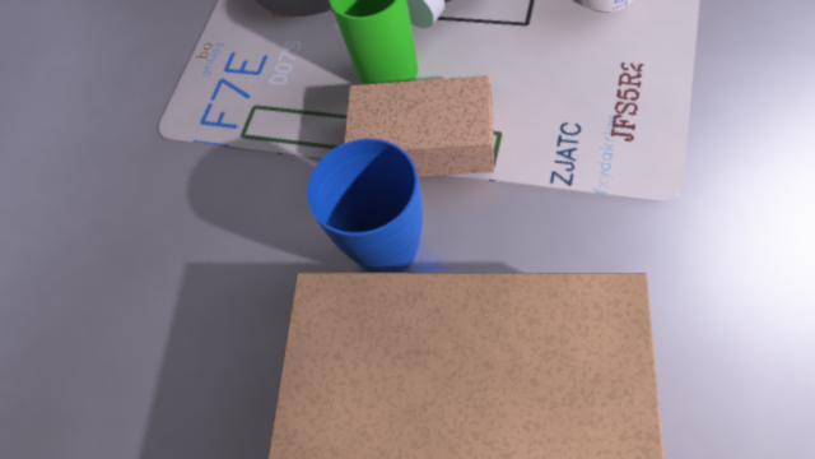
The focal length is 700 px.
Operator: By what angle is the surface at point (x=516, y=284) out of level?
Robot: around 0°
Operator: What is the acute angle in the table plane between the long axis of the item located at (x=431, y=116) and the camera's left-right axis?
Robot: around 2°
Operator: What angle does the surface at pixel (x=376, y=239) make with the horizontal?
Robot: around 89°
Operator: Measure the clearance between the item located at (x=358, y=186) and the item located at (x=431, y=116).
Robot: around 0.022m
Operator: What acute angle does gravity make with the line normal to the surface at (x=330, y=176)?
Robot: around 87°
